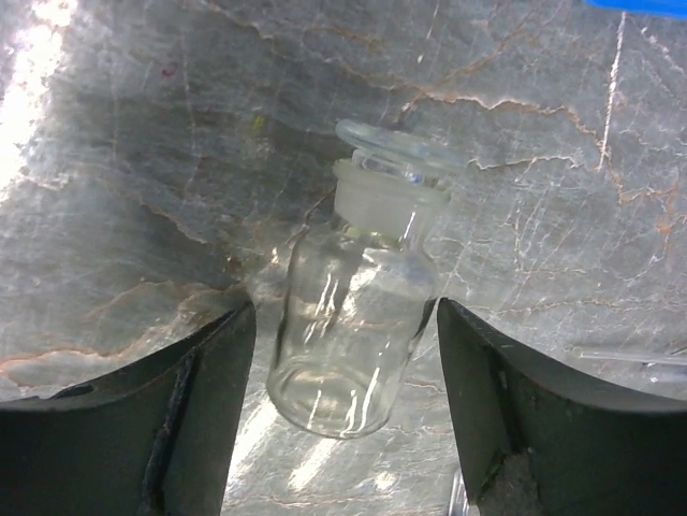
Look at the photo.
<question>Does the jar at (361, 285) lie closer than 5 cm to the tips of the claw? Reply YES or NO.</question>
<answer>YES.</answer>
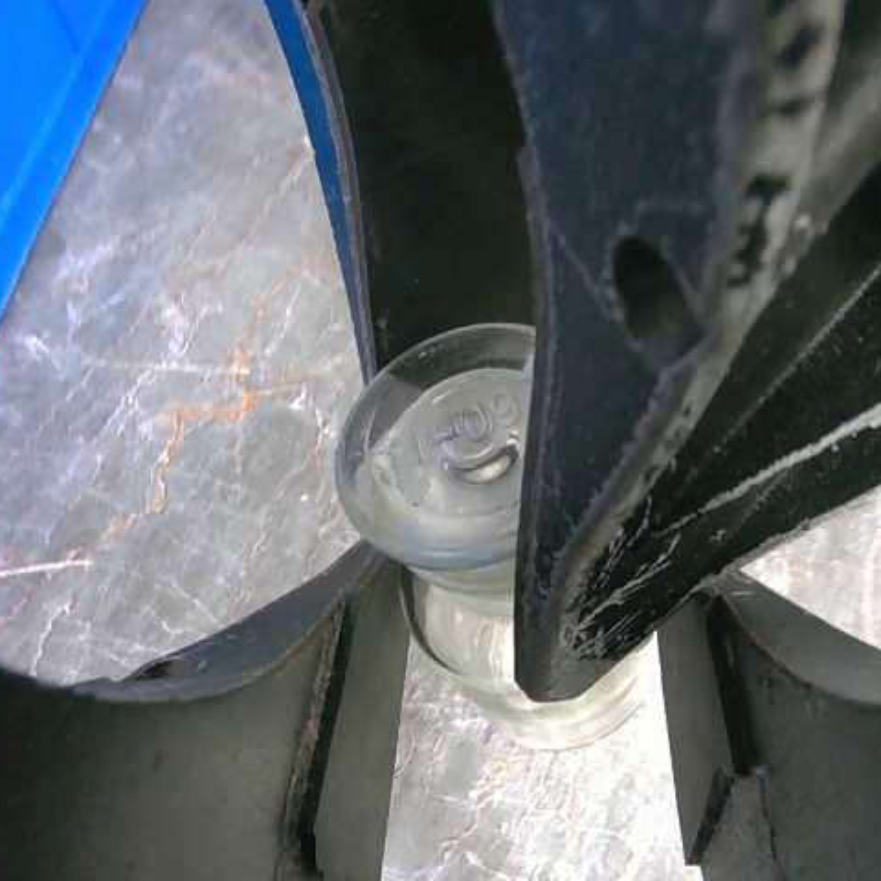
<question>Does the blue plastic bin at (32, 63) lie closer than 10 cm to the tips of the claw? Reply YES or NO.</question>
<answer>NO.</answer>
